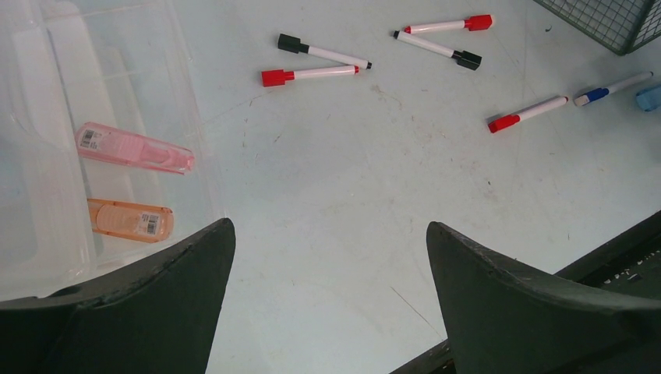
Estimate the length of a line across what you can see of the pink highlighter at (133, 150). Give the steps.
Actual size ≈ 2.5 cm
Endpoints: (131, 165), (137, 134)
Size in the image = sqrt((137 - 131)^2 + (165 - 134)^2) = 32 px
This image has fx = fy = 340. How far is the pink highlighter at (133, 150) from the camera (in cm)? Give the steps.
Distance = focal length * actual size / size in the image = 340 * 2.5 / 32 = 26.6 cm
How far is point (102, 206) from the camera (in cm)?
23.8
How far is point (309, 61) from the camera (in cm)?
37.0
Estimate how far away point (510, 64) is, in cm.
39.7
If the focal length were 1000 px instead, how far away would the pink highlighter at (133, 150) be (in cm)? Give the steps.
Distance = focal length * actual size / size in the image = 1000 * 2.5 / 32 = 78.1 cm
